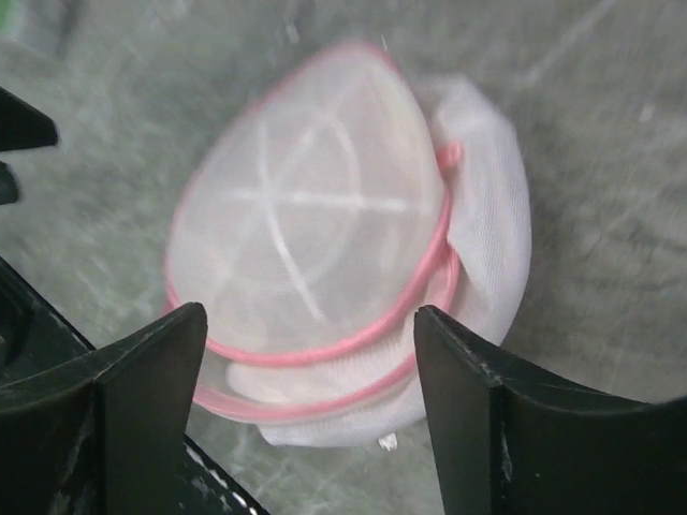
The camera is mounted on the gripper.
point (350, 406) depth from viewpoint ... 8 in.
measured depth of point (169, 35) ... 14 in.
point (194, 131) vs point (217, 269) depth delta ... 4 in.
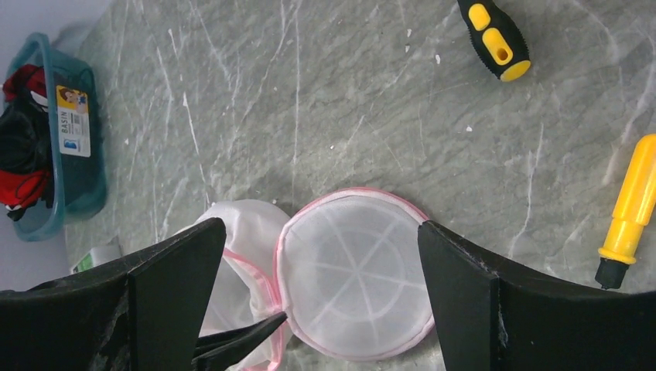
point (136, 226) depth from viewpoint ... 22 in.
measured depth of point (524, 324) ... 3 in.
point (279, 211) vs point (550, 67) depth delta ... 4 in.
